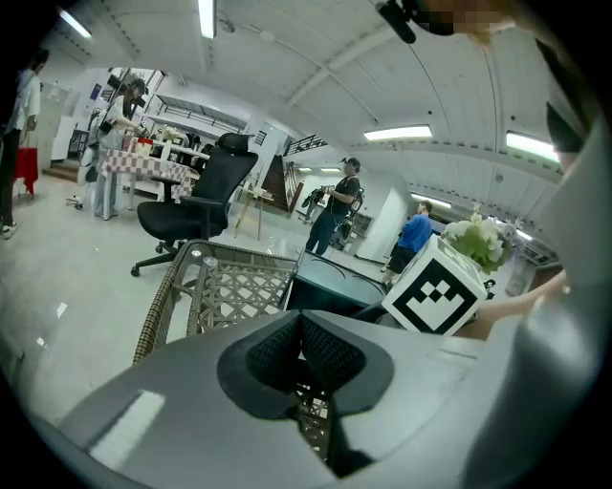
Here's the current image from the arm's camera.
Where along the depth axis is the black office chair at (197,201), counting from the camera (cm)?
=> Approx. 61.2 cm.
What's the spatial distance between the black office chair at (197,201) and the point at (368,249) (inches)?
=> Approx. 176.2 in.
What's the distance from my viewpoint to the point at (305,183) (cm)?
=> Approx. 552.1 cm.
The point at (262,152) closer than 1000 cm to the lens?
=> Yes.
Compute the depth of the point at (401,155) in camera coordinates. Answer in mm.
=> Approx. 2666 mm.
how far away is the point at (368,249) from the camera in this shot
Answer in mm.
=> Approx. 4250 mm.
